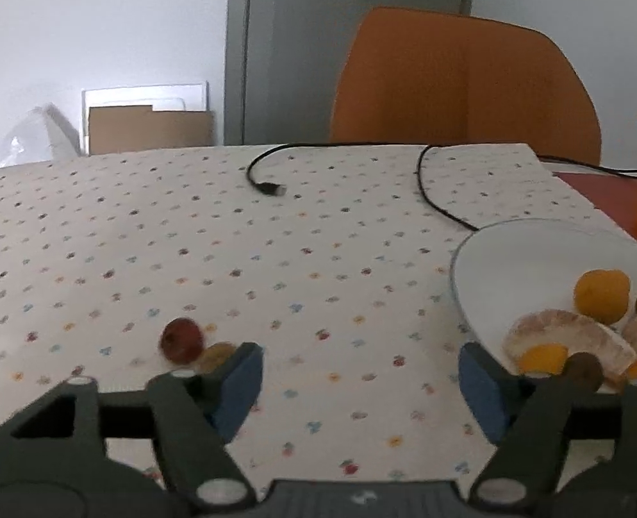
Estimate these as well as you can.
| depth reading for the red fruit at pixel (182, 340) | 23.9 cm |
| the plate at pixel (547, 247) z distance from camera | 32.2 cm |
| the plate at pixel (547, 247) → the red fruit at pixel (182, 340) length | 25.7 cm |
| the orange chair at pixel (464, 86) depth | 72.3 cm |
| estimated depth of the point at (25, 85) | 141.1 cm |
